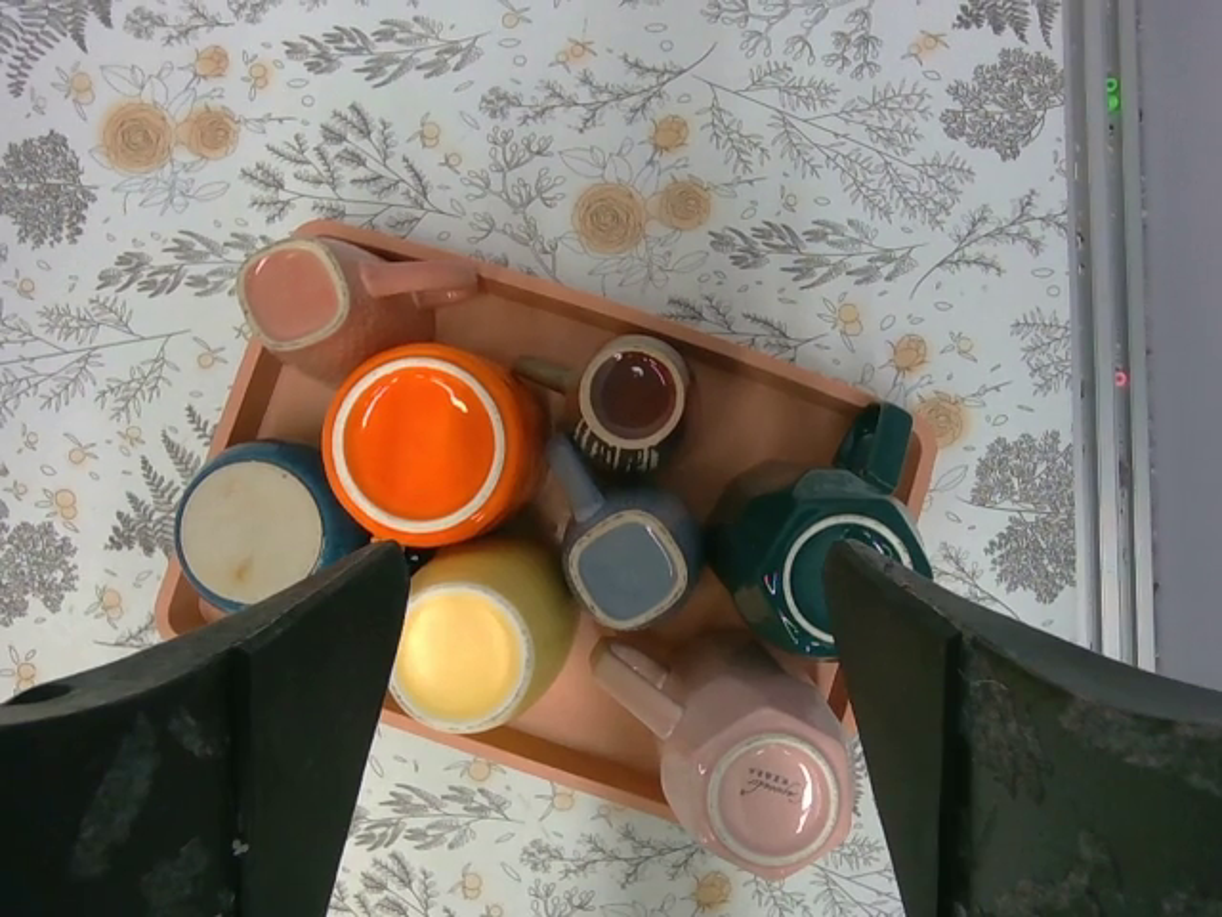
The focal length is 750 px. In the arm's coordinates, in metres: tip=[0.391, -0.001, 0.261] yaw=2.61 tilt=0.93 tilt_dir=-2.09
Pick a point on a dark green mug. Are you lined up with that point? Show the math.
Dark green mug: pixel (783, 514)
Spot straight below the gripper: (623, 539)
Error right in the image: about 0.060 m
Error up in the image: about 0.009 m
Image right, in the arm's axes = (cos(yaw), sin(yaw)) = (cos(2.61), sin(2.61)) = (-0.862, 0.507)
Image up, in the arm's axes = (-sin(yaw), cos(yaw)) = (-0.507, -0.862)
Move = error right * image right + error up * image up = 0.060 * (-0.862, 0.507) + 0.009 * (-0.507, -0.862) = (-0.056, 0.023) m
Goal = tip + move = (0.391, -0.001) + (-0.056, 0.023) = (0.335, 0.022) m
Distance to move = sqrt((-0.056)^2 + 0.023^2) = 0.061 m
Lined up (within 0.02 m)? 0.061 >= 0.02, so no
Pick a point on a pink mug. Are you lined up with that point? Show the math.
Pink mug: pixel (757, 768)
Spot straight below the gripper: (623, 539)
Error right in the image: about 0.048 m
Error up in the image: about -0.083 m
Image right, in the arm's axes = (cos(yaw), sin(yaw)) = (cos(2.61), sin(2.61)) = (-0.862, 0.507)
Image up, in the arm's axes = (-sin(yaw), cos(yaw)) = (-0.507, -0.862)
Move = error right * image right + error up * image up = 0.048 * (-0.862, 0.507) + (-0.083) * (-0.507, -0.862) = (0.001, 0.096) m
Goal = tip + move = (0.391, -0.001) + (0.001, 0.096) = (0.392, 0.095) m
Distance to move = sqrt(0.001^2 + 0.096^2) = 0.096 m
Lined up (within 0.02 m)? 0.096 >= 0.02, so no
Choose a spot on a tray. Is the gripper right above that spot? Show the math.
Tray: pixel (760, 409)
Spot straight below the gripper: (623, 539)
Error right in the image: about 0.068 m
Error up in the image: about 0.061 m
Image right, in the arm's axes = (cos(yaw), sin(yaw)) = (cos(2.61), sin(2.61)) = (-0.862, 0.507)
Image up, in the arm's axes = (-sin(yaw), cos(yaw)) = (-0.507, -0.862)
Move = error right * image right + error up * image up = 0.068 * (-0.862, 0.507) + 0.061 * (-0.507, -0.862) = (-0.090, -0.018) m
Goal = tip + move = (0.391, -0.001) + (-0.090, -0.018) = (0.301, -0.019) m
Distance to move = sqrt((-0.090)^2 + (-0.018)^2) = 0.092 m
Lined up (within 0.02 m)? 0.092 >= 0.02, so no
